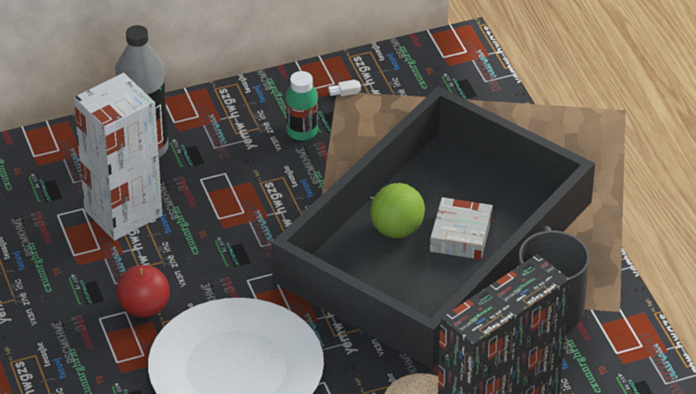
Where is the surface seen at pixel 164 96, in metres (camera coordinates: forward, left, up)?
(3.617, 0.252, 0.138)

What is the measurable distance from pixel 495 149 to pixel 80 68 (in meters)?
0.66

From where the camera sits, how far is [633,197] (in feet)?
15.56

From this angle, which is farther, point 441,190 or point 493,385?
point 441,190

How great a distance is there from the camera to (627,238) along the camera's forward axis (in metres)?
4.67

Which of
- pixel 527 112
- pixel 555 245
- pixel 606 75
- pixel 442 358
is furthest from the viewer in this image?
pixel 606 75

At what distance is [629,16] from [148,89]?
5.713 feet

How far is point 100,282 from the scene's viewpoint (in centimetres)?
350.1

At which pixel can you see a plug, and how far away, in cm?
[345,88], 375.5 cm

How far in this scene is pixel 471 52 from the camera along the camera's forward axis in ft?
12.57

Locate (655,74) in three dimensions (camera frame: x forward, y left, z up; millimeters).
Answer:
(4980, -582, 232)

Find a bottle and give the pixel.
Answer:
(301, 107)

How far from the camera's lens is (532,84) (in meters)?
4.96

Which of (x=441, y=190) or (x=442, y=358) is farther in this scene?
(x=441, y=190)

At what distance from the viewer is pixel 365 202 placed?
3.60 meters

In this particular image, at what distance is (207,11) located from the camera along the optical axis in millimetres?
3902

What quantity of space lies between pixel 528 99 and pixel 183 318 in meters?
0.65

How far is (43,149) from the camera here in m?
3.68

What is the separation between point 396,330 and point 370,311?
4.2cm
